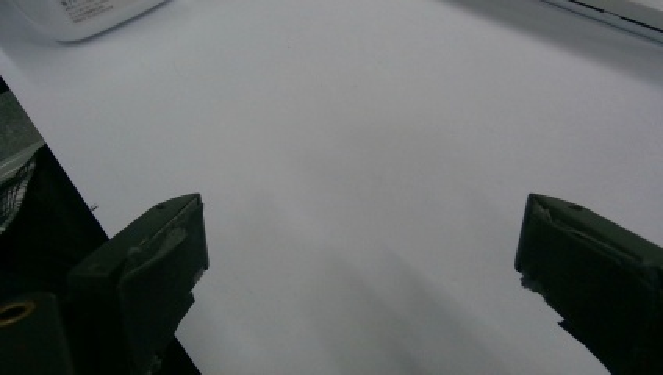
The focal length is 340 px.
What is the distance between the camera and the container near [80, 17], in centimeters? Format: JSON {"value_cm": 23.2}
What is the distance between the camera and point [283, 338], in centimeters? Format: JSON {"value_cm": 12.7}
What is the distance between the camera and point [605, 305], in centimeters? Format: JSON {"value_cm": 6.6}
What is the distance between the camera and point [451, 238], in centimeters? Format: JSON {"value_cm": 14.5}
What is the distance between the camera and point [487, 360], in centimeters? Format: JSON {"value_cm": 11.9}
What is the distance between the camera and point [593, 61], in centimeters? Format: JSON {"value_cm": 20.1}
